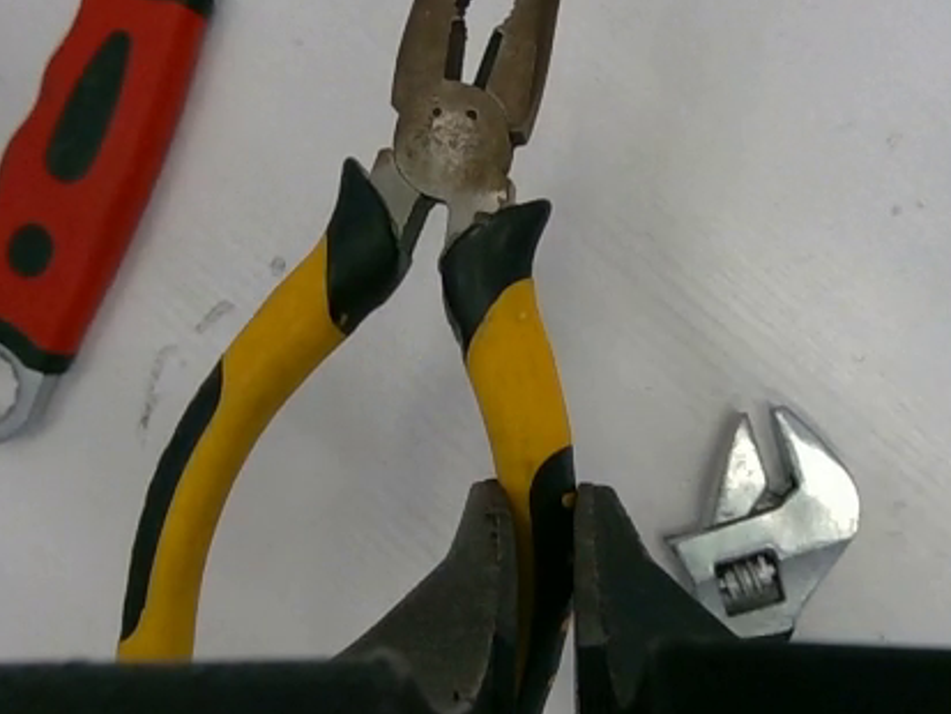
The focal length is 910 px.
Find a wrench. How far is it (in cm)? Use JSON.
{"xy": [86, 157], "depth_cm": 22.7}
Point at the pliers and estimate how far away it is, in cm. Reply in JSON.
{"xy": [459, 130], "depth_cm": 13.5}
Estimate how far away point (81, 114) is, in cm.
22.6
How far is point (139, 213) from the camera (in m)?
0.24
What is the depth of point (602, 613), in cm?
9.1
